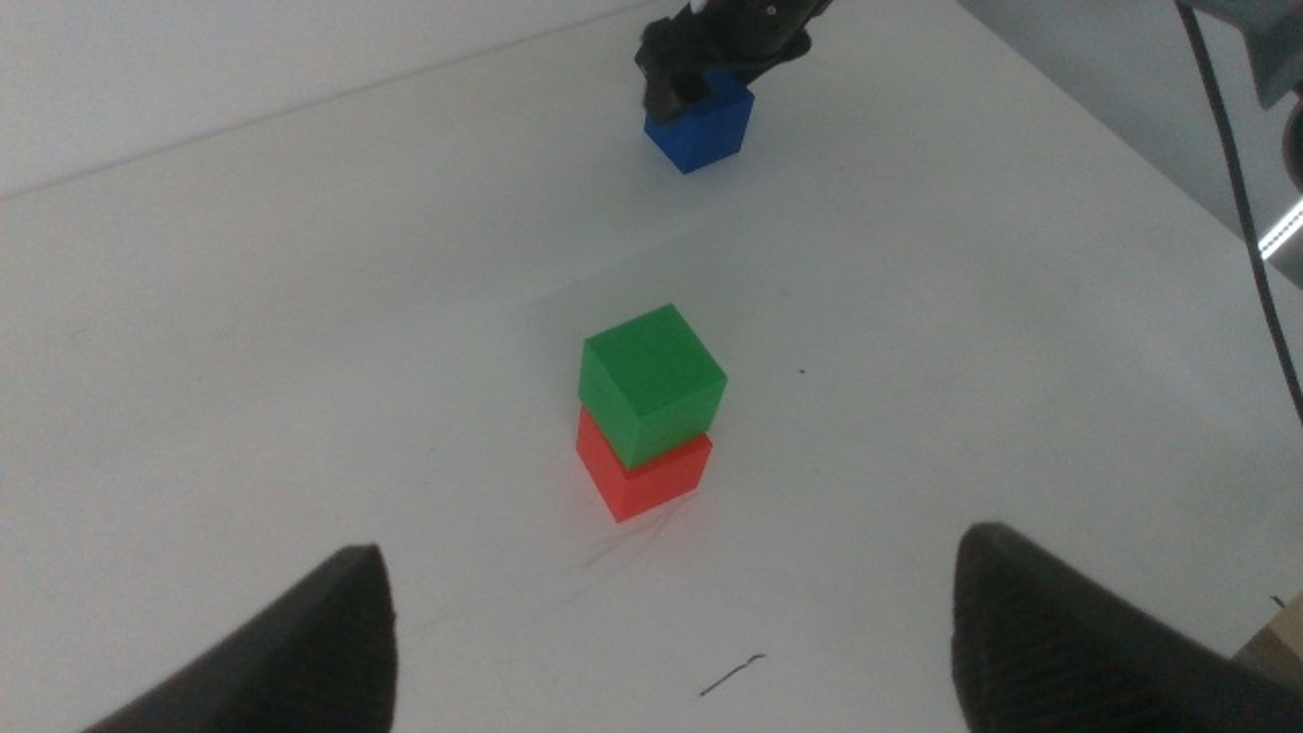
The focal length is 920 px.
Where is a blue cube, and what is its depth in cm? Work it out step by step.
Pixel: (699, 139)
Endpoints: (666, 153), (751, 93)
Size in pixels = √((751 - 666)² + (153 - 93)²) = 104 px
Physical size ≈ 7.2 cm
Depth = focal length · physical size / size in pixels = 920 · 7.2 / 104 = 63.7 cm
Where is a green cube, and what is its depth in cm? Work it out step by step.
Pixel: (654, 379)
Endpoints: (614, 329), (687, 439)
Size in pixels = √((687 - 614)² + (439 - 329)²) = 132 px
Physical size ≈ 6.7 cm
Depth = focal length · physical size / size in pixels = 920 · 6.7 / 132 = 46.7 cm
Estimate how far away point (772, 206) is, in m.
0.65
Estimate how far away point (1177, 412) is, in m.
0.58
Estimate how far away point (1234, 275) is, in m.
0.65
